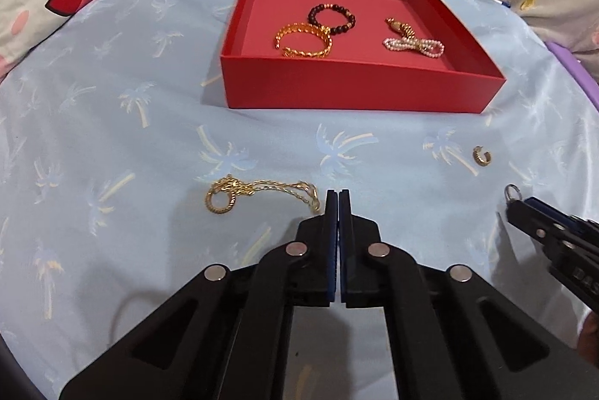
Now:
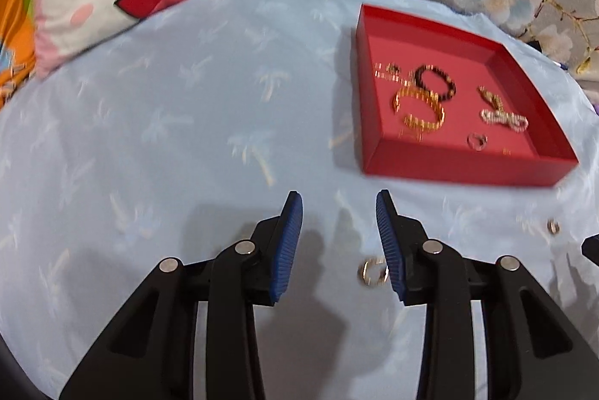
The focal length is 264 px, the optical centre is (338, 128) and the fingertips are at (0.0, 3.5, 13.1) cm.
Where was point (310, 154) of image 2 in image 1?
[181, 95]
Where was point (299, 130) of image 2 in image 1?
[178, 77]
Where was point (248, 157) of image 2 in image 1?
[132, 107]
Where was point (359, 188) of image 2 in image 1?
[219, 119]
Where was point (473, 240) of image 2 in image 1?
[358, 171]
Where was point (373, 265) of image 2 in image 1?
[218, 190]
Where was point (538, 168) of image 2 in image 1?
[454, 87]
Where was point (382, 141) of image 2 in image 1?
[223, 63]
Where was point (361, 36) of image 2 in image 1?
out of view
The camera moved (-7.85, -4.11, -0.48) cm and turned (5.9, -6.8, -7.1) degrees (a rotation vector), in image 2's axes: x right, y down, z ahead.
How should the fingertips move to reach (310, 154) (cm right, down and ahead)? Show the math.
Same point in image 1: (181, 95)
Lens distortion: too large to triangulate
Depth by eye: about 20.7 cm
Right of the camera = (x - centre x) * depth / focal length = (310 - 338) * 20.7 / 264 = -2.2 cm
Down from the camera = (y - centre y) * depth / focal length = (154 - 128) * 20.7 / 264 = 2.0 cm
From the fingertips = (right, down, depth) - fingertips = (-2.2, 2.0, 20.7) - (0.0, 3.5, 13.1) = (-2.2, -1.5, 7.6) cm
If I closed now, would that point be between the fingertips? no
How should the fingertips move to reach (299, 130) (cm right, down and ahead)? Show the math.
Same point in image 1: (178, 77)
Lens distortion: too large to triangulate
Depth by eye: about 22.3 cm
Right of the camera = (x - centre x) * depth / focal length = (299 - 338) * 22.3 / 264 = -3.3 cm
Down from the camera = (y - centre y) * depth / focal length = (130 - 128) * 22.3 / 264 = 0.2 cm
From the fingertips = (right, down, depth) - fingertips = (-3.3, 0.2, 22.3) - (0.0, 3.5, 13.1) = (-3.3, -3.3, 9.2) cm
If I closed now, would that point be between the fingertips? no
